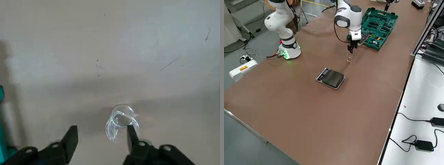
The cup @ (120, 122) has a depth from the camera of 25.6cm.
The camera is separated from point (6, 53) by 26.0cm.
From the viewpoint of this photo, point (91, 158) is 27.5cm away.
The camera's distance to point (11, 122) comes out to 28.2cm.
